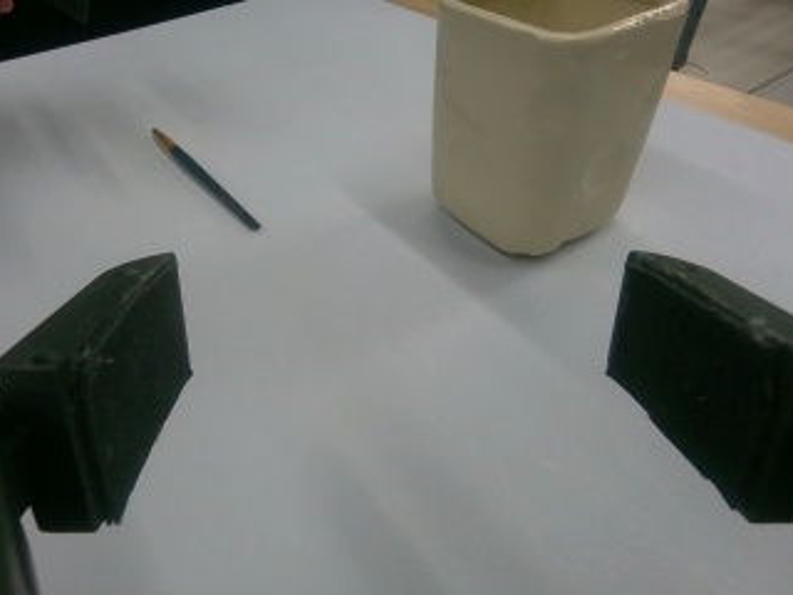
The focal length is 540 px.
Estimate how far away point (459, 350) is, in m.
0.228
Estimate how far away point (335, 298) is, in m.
0.256
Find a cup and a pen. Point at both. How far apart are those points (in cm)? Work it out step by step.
Cup: pixel (553, 68), depth ≈ 19.8 cm
Pen: pixel (169, 147), depth ≈ 35.5 cm
Gap across the image ≈ 19.8 cm
Depth gap = 35.5 - 19.8 = 15.7 cm
Distance = sqrt(gap across the image^2 + depth gap^2) = sqrt(19.8^2 + 15.7^2) = 25.3 cm
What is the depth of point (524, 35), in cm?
19.7
